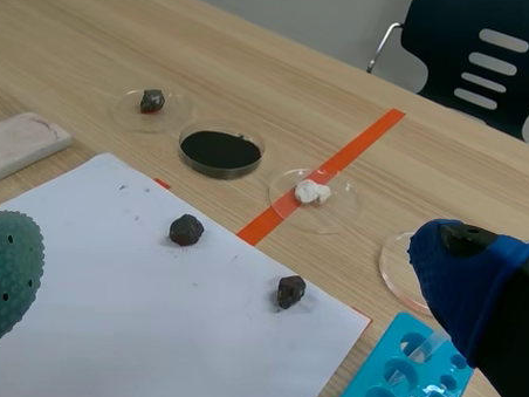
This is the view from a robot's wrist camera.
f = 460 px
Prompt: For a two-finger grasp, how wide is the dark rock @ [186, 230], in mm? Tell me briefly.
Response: Roughly 26 mm.

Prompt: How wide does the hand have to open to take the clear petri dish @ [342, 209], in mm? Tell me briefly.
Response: About 90 mm.

